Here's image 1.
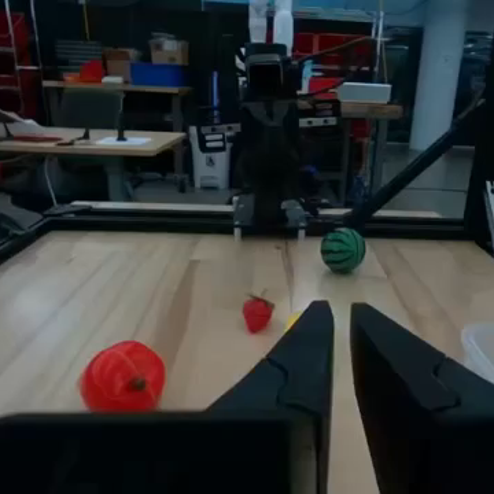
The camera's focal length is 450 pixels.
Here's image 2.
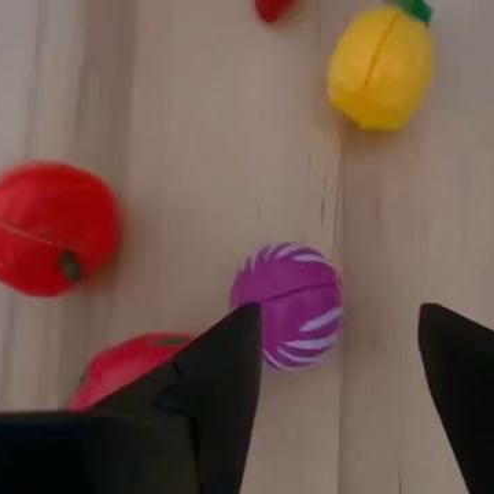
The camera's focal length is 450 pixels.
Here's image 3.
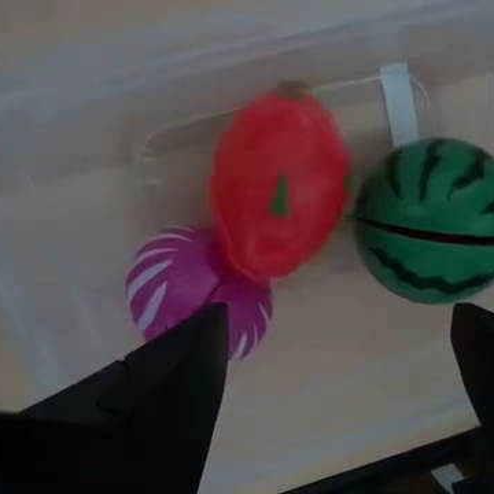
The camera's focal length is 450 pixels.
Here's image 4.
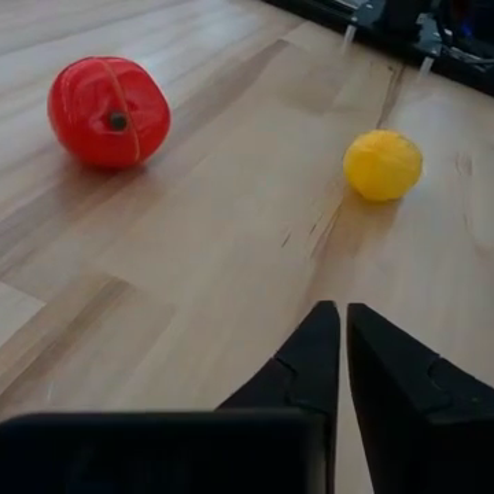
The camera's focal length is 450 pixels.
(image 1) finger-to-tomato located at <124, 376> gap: 10 inches
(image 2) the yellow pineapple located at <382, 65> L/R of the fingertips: Right
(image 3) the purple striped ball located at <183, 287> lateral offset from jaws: Left by 2 inches
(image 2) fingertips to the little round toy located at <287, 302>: 3 inches
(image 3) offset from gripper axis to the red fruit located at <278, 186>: Left by 1 inch; up by 1 inch
